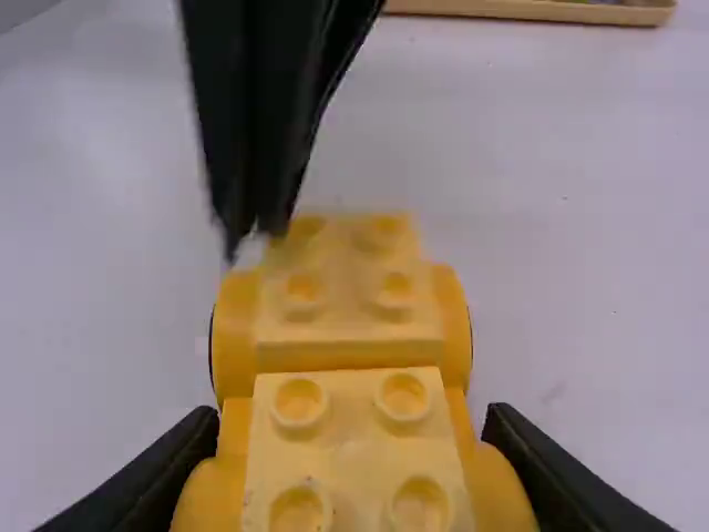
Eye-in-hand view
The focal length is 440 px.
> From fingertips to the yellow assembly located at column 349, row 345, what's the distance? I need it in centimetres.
About 2.8 cm
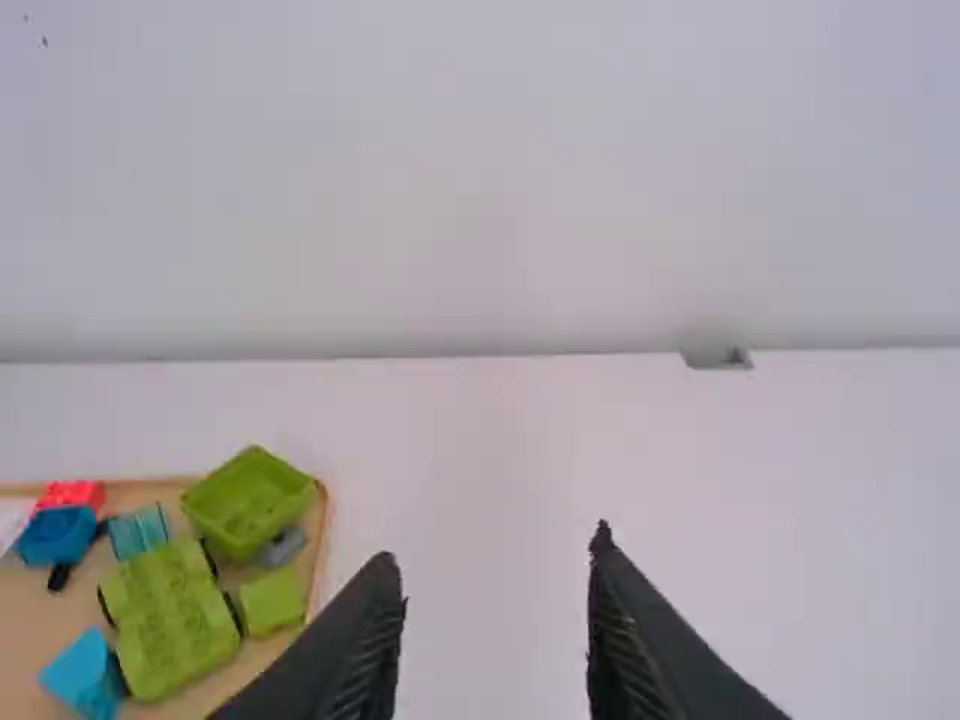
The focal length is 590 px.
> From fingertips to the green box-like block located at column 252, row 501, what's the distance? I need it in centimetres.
About 35.0 cm
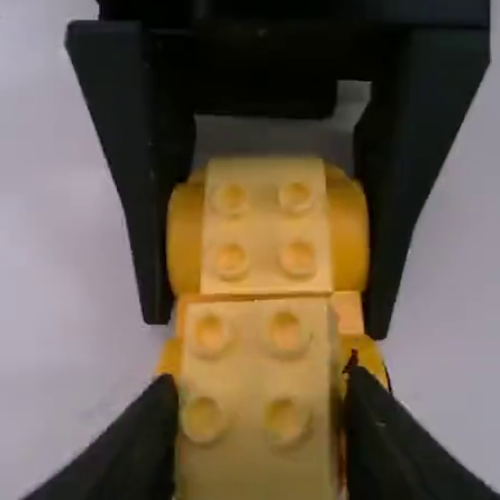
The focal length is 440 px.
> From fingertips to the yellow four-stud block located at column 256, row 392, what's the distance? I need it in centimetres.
About 1.1 cm
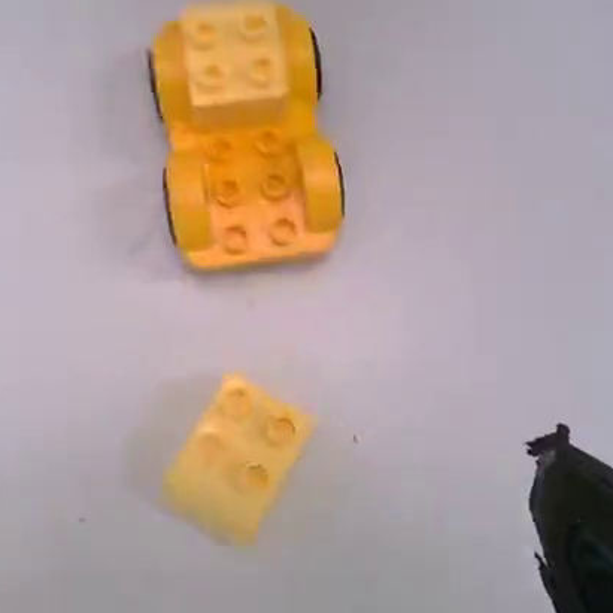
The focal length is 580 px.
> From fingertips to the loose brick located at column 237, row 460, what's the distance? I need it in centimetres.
About 8.9 cm
